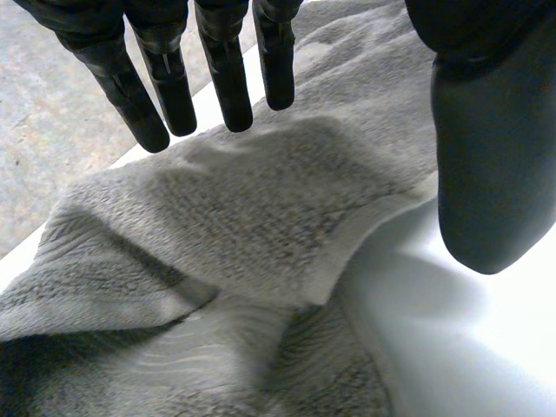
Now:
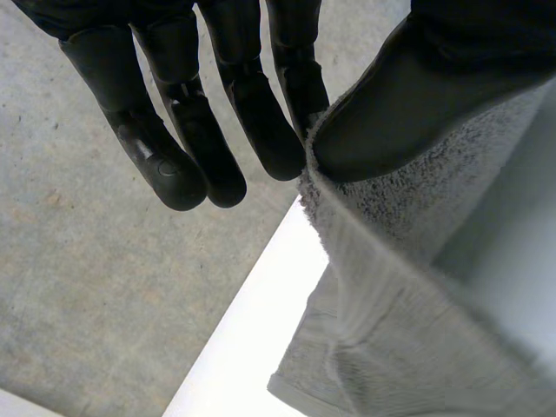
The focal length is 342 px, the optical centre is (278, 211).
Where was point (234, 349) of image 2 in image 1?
[22, 271]
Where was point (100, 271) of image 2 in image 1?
out of view
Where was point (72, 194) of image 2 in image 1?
out of view
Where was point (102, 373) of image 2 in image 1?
out of view
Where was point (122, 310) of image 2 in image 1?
out of view
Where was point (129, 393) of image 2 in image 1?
out of view
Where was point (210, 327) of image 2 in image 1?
[15, 240]
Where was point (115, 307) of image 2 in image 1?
out of view
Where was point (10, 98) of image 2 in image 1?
out of view
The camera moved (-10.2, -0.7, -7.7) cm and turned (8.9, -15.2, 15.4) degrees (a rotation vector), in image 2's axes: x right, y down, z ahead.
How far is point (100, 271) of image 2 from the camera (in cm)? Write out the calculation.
Same point in image 1: out of view, so can't triangulate
Depth ≈ 66.3 cm
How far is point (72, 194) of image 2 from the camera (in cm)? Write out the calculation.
Same point in image 1: out of view, so can't triangulate
Depth ≈ 65.5 cm
